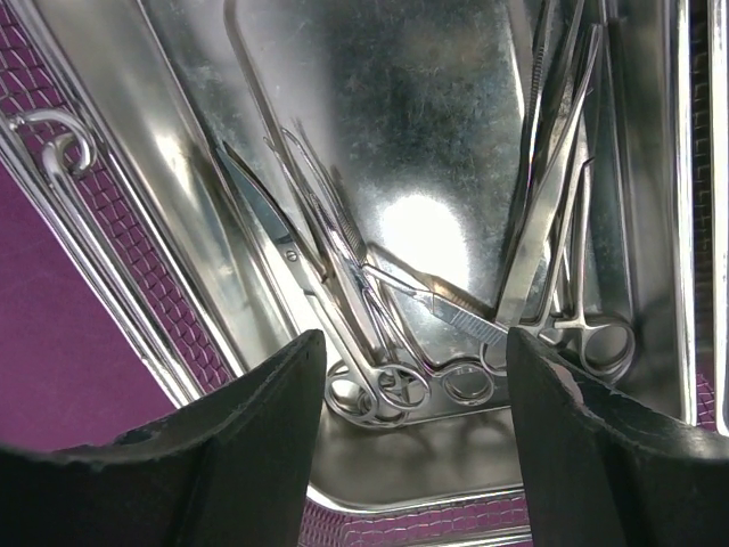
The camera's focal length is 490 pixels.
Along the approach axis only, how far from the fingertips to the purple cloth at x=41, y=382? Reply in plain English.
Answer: Looks like 3.7 cm.
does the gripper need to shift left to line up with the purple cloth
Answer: yes
